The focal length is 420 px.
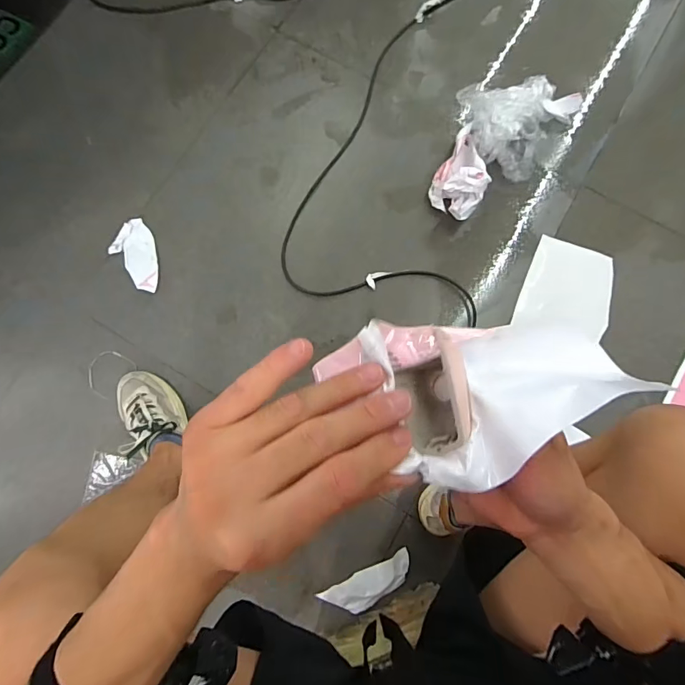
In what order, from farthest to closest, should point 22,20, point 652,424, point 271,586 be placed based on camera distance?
point 22,20
point 271,586
point 652,424

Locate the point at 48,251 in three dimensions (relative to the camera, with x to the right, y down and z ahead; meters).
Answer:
(-0.612, -0.190, 0.879)

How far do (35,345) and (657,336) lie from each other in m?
1.273

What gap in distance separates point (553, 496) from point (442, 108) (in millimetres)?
937

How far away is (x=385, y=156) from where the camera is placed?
0.919 m

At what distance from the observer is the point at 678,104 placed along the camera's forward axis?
2.778 ft

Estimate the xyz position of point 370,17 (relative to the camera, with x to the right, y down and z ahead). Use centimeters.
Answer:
(6.4, -75.5, 98.0)

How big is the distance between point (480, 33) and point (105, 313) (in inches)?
41.92

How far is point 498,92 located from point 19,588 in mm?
1043

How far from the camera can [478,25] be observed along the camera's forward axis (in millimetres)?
996

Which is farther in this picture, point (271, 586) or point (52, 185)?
point (52, 185)

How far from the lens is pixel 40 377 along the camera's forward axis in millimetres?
842

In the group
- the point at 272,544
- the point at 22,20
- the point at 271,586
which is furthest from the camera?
the point at 22,20

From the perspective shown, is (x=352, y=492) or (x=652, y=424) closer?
(x=352, y=492)

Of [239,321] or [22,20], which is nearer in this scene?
[239,321]

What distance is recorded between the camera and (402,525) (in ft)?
2.596

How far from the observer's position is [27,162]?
0.900m

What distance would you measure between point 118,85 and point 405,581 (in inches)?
46.70

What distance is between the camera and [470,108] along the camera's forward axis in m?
0.867

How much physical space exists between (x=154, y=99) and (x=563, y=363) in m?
1.043

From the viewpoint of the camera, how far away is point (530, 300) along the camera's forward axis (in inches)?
35.35

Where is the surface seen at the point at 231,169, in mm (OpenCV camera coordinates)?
(-244, -381, 929)

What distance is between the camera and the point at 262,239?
89.6 cm
